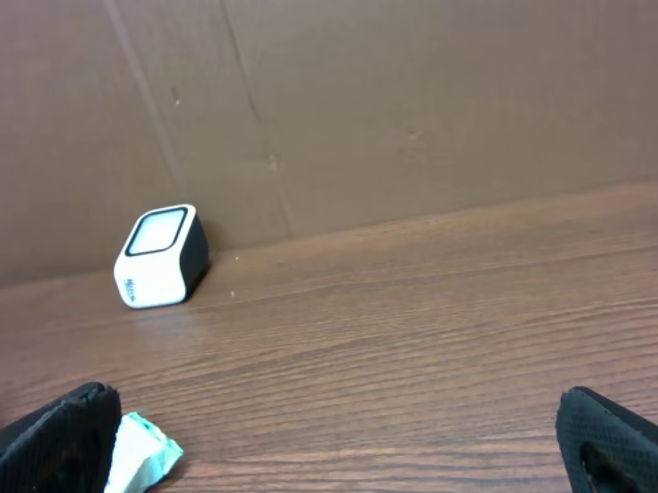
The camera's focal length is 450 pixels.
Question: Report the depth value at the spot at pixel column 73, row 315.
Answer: approx. 60.7 centimetres

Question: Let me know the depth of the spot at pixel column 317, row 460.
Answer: approx. 30.5 centimetres

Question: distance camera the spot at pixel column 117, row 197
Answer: approx. 68.0 centimetres

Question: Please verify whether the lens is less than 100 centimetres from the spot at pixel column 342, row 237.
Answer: yes

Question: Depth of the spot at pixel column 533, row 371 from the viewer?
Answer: approx. 32.7 centimetres

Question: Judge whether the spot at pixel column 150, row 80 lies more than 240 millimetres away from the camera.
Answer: yes

